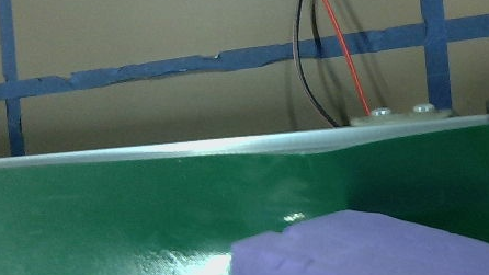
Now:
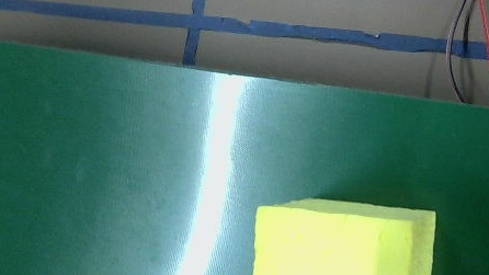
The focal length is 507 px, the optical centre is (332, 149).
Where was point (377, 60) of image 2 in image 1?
[224, 86]
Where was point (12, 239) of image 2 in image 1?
out of view
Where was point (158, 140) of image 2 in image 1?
out of view
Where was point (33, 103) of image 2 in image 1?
out of view
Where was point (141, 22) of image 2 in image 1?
out of view
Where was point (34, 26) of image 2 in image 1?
out of view
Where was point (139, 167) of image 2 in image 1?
out of view
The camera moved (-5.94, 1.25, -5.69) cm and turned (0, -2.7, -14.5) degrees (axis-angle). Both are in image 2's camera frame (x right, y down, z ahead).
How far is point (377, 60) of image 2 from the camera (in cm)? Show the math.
Same point in image 1: (224, 86)
Lens distortion: small
With the camera's turn undone = (224, 86) rotated by (0, 2.7, 14.5) degrees = (267, 65)
Parallax in x = 267 - 377 = -110 px
Pixels from centre = 267 - 332 = -65 px
Depth = (focal length * move right - pixels from centre * move ahead) / parallax = (507 * (-5.94) - (-65) * (-5.69)) / (-110) = (-3011.58 - 369.85) / (-110) = -3381.43 / (-110) = 30.7 cm
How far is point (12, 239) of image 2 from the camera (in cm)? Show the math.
Same point in image 1: out of view, so can't triangulate
Estimated depth ~ 30.3 cm
